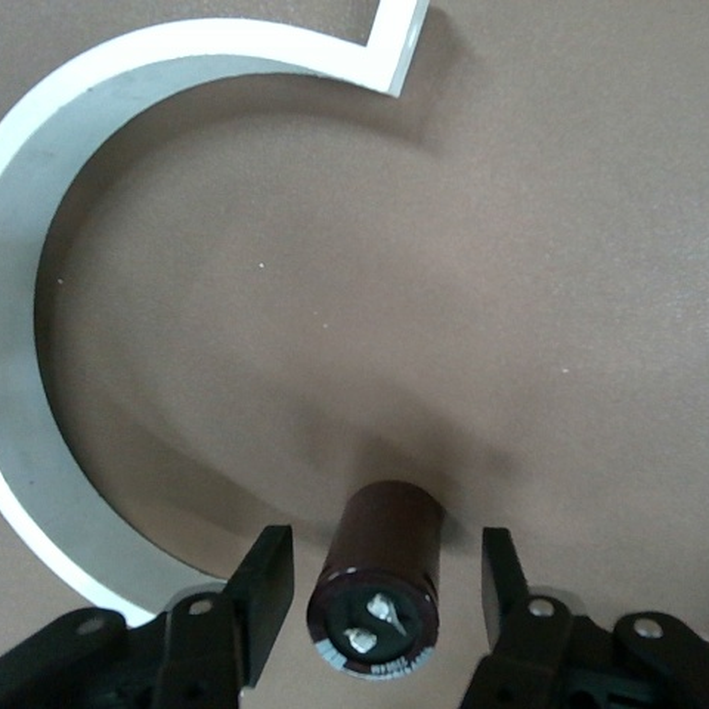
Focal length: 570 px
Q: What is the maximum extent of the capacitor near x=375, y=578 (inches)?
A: I make the capacitor near x=375, y=578 about 1.9in.
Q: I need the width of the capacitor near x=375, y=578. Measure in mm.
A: Approximately 26mm.
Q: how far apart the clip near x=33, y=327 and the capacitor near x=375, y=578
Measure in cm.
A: That's roughly 11.8cm.
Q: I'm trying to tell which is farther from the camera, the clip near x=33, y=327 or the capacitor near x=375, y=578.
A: It would be the clip.
